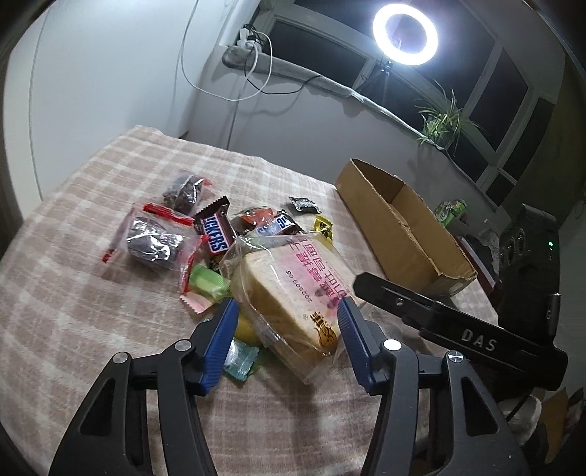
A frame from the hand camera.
* **the spot at (229,188)/the spot at (249,65) farther from lens:** the spot at (249,65)
* **farthest of the spot at (434,275) and the spot at (260,374):** the spot at (434,275)
* **the spot at (290,309) z distance from camera:** 5in
* **the spot at (386,365) or the spot at (355,80) farther away:** the spot at (355,80)
